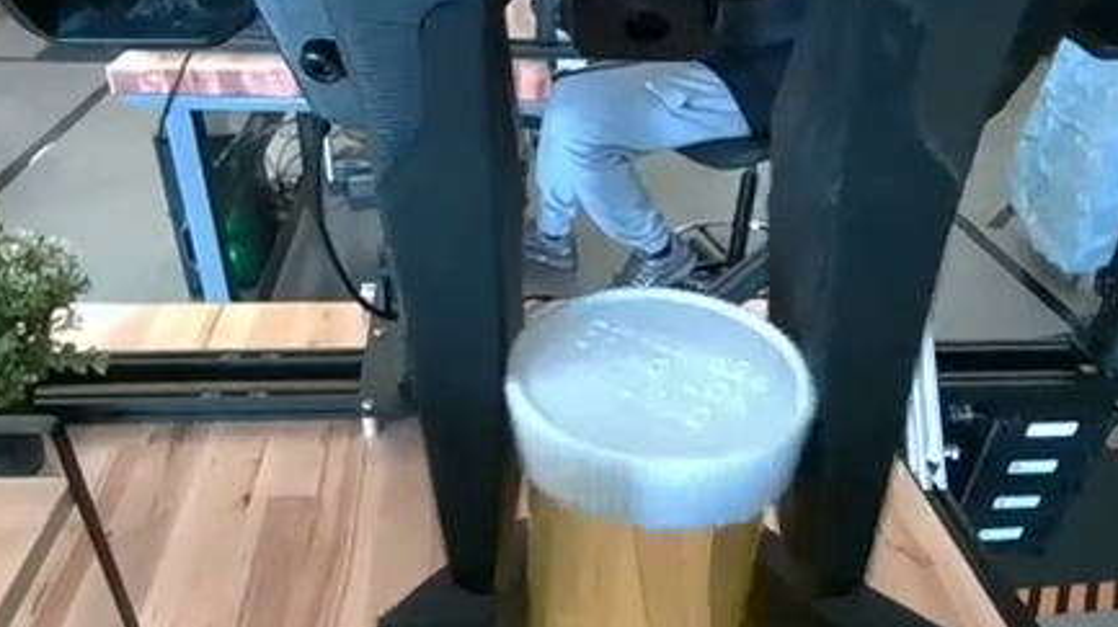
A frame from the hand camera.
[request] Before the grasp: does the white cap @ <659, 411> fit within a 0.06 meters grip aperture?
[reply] yep
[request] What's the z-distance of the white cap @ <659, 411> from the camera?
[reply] roughly 0.078 meters
